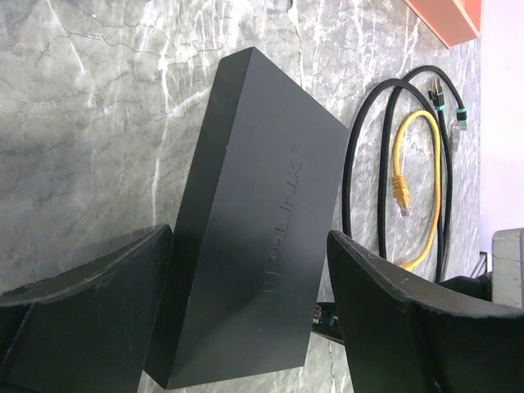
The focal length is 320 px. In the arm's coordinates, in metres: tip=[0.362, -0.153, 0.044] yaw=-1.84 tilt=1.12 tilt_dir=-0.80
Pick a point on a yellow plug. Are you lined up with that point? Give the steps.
Yellow plug: pixel (401, 192)
Spot straight below the gripper: (241, 235)
Error right in the picture ≈ 0.243 m
Error up in the picture ≈ 0.027 m
Picture right, in the arm's axes = (cos(yaw), sin(yaw)) = (cos(-1.84), sin(-1.84)) = (-0.266, -0.964)
Picture up, in the arm's axes = (-sin(yaw), cos(yaw)) = (0.964, -0.266)
Move = error right * picture right + error up * picture up = 0.243 * (-0.266, -0.964) + 0.027 * (0.964, -0.266) = (-0.039, -0.241) m
New position = tip + move = (0.362, -0.153) + (-0.039, -0.241) = (0.323, -0.394) m
Length of the move = sqrt((-0.039)^2 + (-0.241)^2) = 0.244 m
Lined up (within 0.02 m)? 0.244 >= 0.02, so no
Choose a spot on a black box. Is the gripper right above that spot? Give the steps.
Black box: pixel (254, 224)
Spot straight below the gripper: (241, 235)
Error right in the picture ≈ 0.008 m
Error up in the picture ≈ 0.005 m
Picture right, in the arm's axes = (cos(yaw), sin(yaw)) = (cos(-1.84), sin(-1.84)) = (-0.266, -0.964)
Picture up, in the arm's axes = (-sin(yaw), cos(yaw)) = (0.964, -0.266)
Move = error right * picture right + error up * picture up = 0.008 * (-0.266, -0.964) + 0.005 * (0.964, -0.266) = (0.003, -0.009) m
New position = tip + move = (0.362, -0.153) + (0.003, -0.009) = (0.365, -0.162) m
Length of the move = sqrt(0.003^2 + (-0.009)^2) = 0.009 m
Lined up (within 0.02 m)? 0.009 < 0.02, so yes
